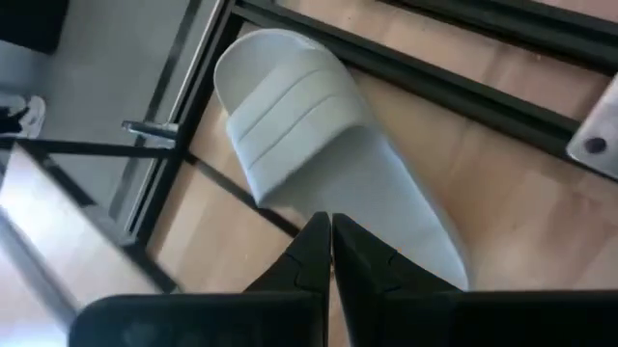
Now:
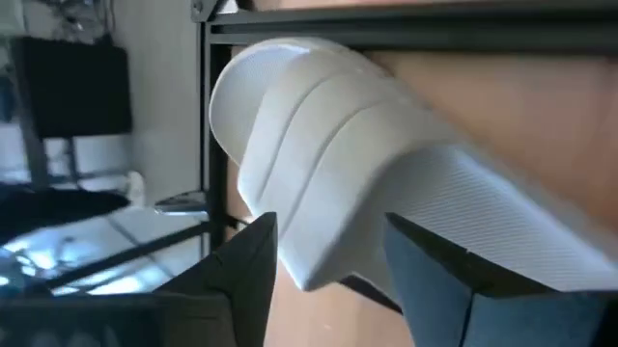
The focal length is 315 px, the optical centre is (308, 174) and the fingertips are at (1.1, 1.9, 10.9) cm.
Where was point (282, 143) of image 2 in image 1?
[279, 101]
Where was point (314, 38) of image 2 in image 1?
[316, 42]
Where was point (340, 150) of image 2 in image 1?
[319, 115]
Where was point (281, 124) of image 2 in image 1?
[282, 89]
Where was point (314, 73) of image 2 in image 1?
[314, 64]
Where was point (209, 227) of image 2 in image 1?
[169, 155]
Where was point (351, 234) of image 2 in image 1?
[304, 170]
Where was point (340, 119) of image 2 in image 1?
[324, 97]
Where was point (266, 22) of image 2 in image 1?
[283, 16]
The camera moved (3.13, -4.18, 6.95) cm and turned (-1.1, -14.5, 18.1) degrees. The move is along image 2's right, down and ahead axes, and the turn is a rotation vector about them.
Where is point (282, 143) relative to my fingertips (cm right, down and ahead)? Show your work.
Match in image 1: (279, 101)
Lens distortion: small
Without the rotation = (279, 101) rotated by (1.1, 14.5, -18.1) degrees = (335, 95)
Parallax in x = 335 − 282 = 53 px
Pixels from centre = 335 − 308 = 27 px
Depth = (focal length × move right − pixels from centre × move ahead) / parallax = (315 × 3.13 − 27 × 6.95) / 53 = (985.95 − 187.65) / 53 = 798.3 / 53 = 15.1 cm
Right of the camera = (x − centre x) × depth / focal length = (282 − 308) × 15.1 / 315 = -1.2 cm
Down from the camera = (y − centre y) × depth / focal length = (143 − 174) × 15.1 / 315 = -1.5 cm
From the fingertips = (right, down, depth) − fingertips = (-1.2, -1.5, 15.1) − (1.1, 1.9, 10.9) = (-2.3, -3.4, 4.2) cm
Would closing now pinch that exact spot? no
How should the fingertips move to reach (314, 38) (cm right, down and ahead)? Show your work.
Match in image 1: (316, 42)
Lens distortion: small
Without the rotation = (316, 42) rotated by (1.1, 14.5, -18.1) degrees = (352, 23)
Parallax in x = 352 − 314 = 38 px
Pixels from centre = 352 − 308 = 44 px
Depth = (focal length × move right − pixels from centre × move ahead) / parallax = (315 × 3.13 − 44 × 6.95) / 38 = (985.95 − 305.8) / 38 = 680.15 / 38 = 17.9 cm
Right of the camera = (x − centre x) × depth / focal length = (314 − 308) × 17.9 / 315 = 0.3 cm
Down from the camera = (y − centre y) × depth / focal length = (38 − 174) × 17.9 / 315 = -7.7 cm
From the fingertips = (right, down, depth) − fingertips = (0.3, -7.7, 17.9) − (1.1, 1.9, 10.9) = (-0.8, -9.6, 7.0) cm
Would closing now pinch that exact spot? no
